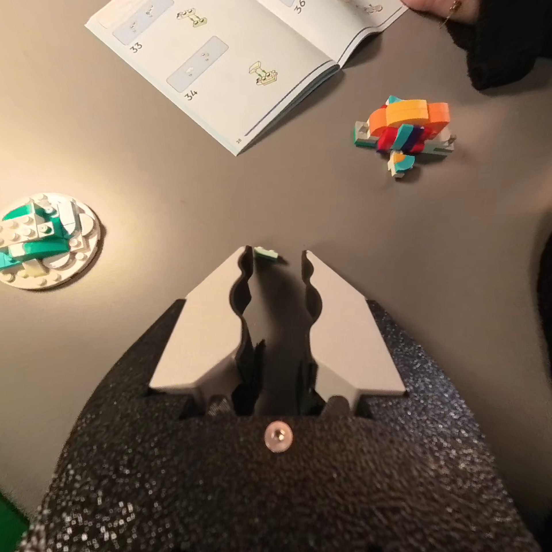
[INFO] the round white base plate near [89, 257] depth from viewpoint: 146 millimetres
[INFO] camera depth of the surface at [513, 336]: 160 millimetres
[INFO] closer to camera (the open instruction booklet near [239, 68] vs the surface at [334, 294]): the surface at [334, 294]
[INFO] the surface at [494, 122] vs the grey table near [125, 143] nearer: the grey table near [125, 143]
[INFO] 3D dist the open instruction booklet near [239, 68] to the round white base plate near [89, 257]: 182 millimetres
[INFO] viewer distance to the surface at [547, 291]: 162 millimetres
[INFO] the surface at [226, 69] depth (from camera): 185 millimetres
[INFO] measured depth of the surface at [163, 195]: 163 millimetres
